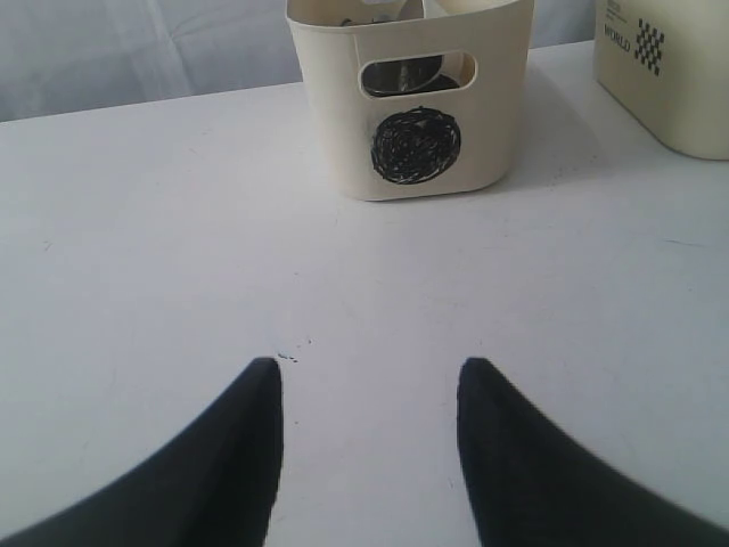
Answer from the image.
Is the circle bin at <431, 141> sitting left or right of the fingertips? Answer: Right
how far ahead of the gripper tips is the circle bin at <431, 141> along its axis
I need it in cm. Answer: 30.8 centimeters
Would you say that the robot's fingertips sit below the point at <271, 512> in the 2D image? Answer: No
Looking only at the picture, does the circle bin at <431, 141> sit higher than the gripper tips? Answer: Yes
